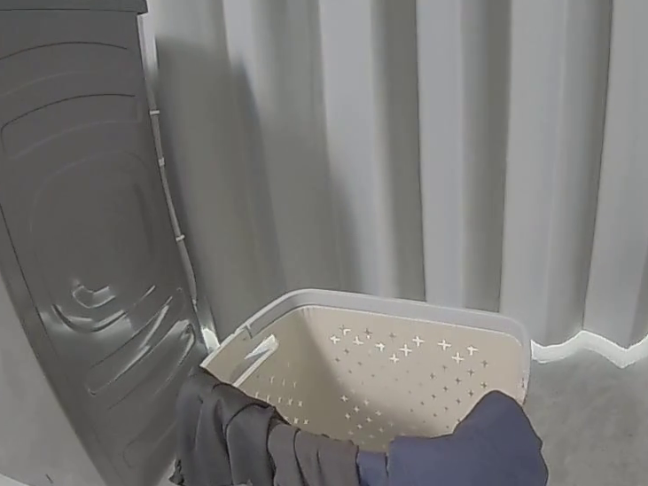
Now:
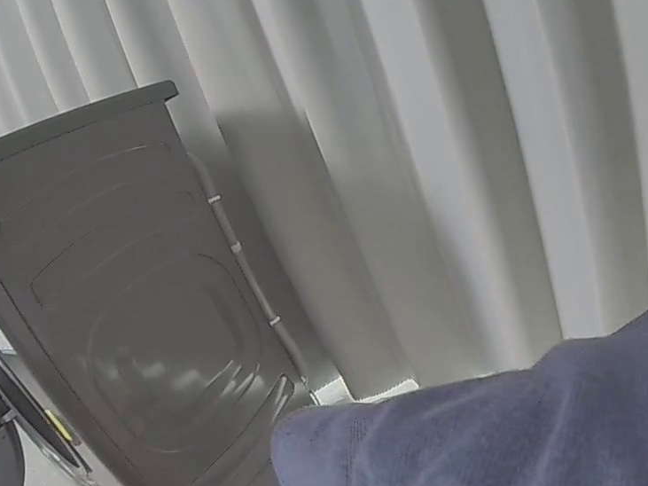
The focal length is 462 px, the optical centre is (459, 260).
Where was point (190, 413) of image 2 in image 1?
[100, 300]
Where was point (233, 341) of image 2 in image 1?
[146, 246]
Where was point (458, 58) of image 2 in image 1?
[389, 43]
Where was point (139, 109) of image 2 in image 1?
[116, 12]
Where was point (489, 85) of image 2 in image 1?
[406, 70]
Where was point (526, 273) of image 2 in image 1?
[405, 229]
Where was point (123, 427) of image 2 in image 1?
[45, 294]
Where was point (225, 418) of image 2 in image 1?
[128, 314]
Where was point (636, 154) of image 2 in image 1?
[507, 146]
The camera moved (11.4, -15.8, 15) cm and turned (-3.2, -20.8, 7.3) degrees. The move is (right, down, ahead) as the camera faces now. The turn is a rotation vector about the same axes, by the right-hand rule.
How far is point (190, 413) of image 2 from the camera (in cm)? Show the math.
Same point in image 1: (100, 300)
Lens distortion: too large to triangulate
Estimated depth ≈ 63.4 cm
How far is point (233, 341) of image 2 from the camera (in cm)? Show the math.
Same point in image 1: (146, 246)
Lens distortion: too large to triangulate
Estimated depth ≈ 73.7 cm
